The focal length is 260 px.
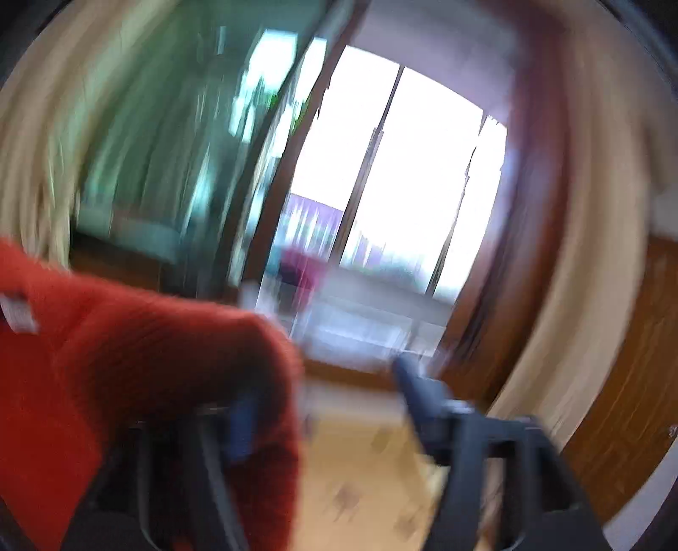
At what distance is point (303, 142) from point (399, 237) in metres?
1.676

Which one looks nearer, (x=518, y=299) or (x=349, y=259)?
(x=518, y=299)

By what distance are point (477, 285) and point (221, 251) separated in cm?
73.0

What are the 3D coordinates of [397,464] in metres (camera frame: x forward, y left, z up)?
(0.429, -0.130, -0.350)

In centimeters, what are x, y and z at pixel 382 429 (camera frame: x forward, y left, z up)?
(53.5, -11.6, -32.1)

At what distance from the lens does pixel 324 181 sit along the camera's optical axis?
1.883 metres

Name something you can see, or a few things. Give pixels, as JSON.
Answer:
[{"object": "brown wooden panel", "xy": [627, 382]}, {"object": "bright window", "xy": [407, 170]}, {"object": "white label", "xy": [17, 314]}, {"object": "green curtain", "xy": [161, 148]}]

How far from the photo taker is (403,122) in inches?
71.01

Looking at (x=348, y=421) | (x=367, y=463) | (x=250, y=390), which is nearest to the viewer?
(x=250, y=390)

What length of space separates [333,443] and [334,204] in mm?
1772

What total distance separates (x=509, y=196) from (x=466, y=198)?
155.0 cm

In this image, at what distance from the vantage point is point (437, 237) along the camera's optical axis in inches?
81.77

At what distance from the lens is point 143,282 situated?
0.447m

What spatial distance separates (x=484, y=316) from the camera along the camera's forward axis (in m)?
0.665

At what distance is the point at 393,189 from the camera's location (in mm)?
1942

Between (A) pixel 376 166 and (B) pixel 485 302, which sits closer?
(B) pixel 485 302

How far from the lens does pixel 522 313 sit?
53.9cm

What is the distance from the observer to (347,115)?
1.748 m
